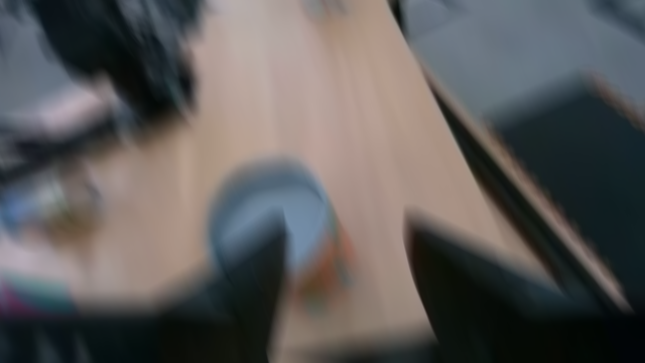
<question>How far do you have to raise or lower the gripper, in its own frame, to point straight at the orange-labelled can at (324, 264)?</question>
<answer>3.1 cm down</answer>
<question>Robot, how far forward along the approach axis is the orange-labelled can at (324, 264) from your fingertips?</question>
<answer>2.7 cm</answer>
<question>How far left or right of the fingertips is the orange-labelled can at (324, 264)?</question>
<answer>0.9 cm to the left</answer>
